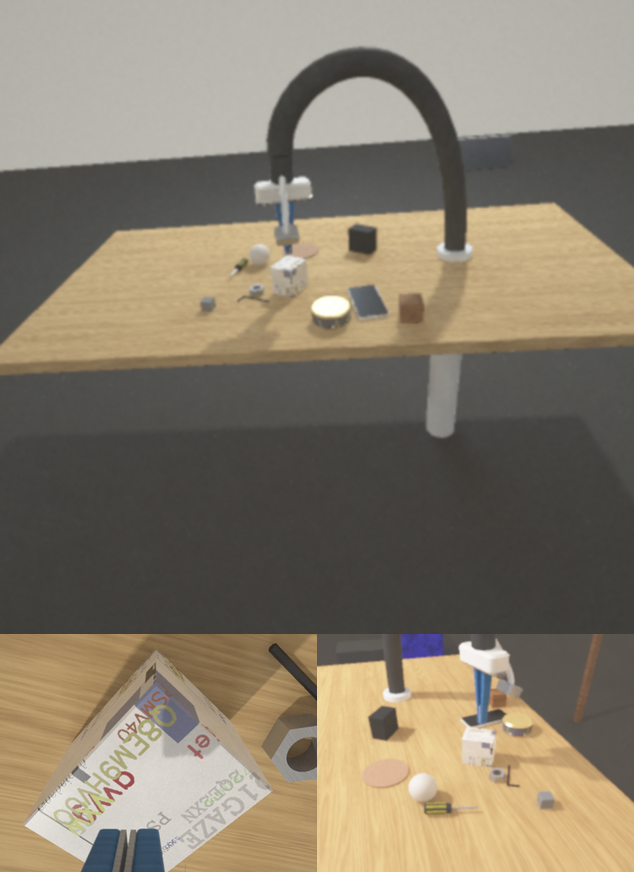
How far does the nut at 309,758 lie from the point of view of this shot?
The depth is 17.0 cm.
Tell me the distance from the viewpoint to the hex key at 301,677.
It's about 15.2 cm away.
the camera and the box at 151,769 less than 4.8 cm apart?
No
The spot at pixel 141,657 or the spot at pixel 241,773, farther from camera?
The spot at pixel 141,657 is more distant.
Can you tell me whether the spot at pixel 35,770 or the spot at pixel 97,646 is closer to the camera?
Going with the spot at pixel 97,646.
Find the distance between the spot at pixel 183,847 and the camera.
11.6 cm.
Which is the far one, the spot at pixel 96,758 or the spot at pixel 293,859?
The spot at pixel 293,859 lies farther out.
